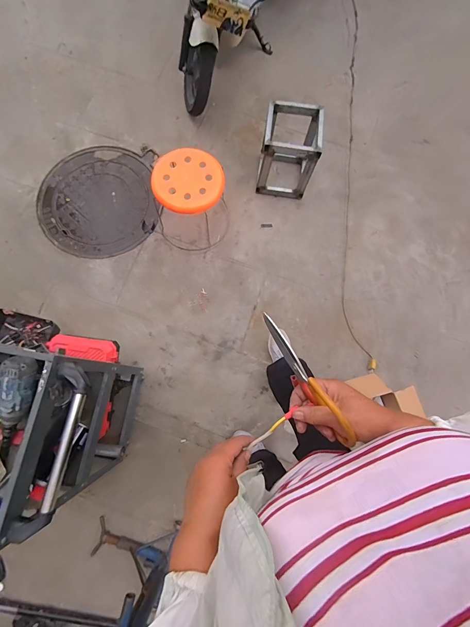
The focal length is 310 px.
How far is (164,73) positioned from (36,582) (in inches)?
96.16

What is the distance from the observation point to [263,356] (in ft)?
4.46

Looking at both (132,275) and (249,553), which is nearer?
(249,553)

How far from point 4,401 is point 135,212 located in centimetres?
115.1

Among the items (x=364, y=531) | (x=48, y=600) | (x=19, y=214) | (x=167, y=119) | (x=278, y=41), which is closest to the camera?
(x=364, y=531)

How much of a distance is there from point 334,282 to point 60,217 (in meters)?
1.36

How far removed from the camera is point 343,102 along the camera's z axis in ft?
5.61

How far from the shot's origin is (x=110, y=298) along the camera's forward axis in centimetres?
141.1

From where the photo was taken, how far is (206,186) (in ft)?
3.98

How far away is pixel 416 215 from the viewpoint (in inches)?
64.15

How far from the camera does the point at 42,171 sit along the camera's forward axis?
5.140 ft

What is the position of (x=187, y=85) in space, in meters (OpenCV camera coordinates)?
(-0.243, -1.172, 1.589)

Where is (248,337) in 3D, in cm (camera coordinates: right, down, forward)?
(6.1, 10.9, 137.5)

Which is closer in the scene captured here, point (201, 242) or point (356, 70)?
point (201, 242)

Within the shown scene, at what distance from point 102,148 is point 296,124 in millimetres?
1036

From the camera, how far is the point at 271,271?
1.44 metres

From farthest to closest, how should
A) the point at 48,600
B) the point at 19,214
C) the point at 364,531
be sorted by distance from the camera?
1. the point at 19,214
2. the point at 48,600
3. the point at 364,531

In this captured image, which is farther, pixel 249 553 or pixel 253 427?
pixel 253 427

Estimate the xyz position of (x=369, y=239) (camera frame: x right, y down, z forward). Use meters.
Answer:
(0.676, -0.371, 1.548)

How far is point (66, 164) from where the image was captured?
1.57 meters

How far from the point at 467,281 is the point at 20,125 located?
2.44 m

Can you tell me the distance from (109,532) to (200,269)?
3.734 ft

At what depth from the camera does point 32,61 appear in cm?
175.4
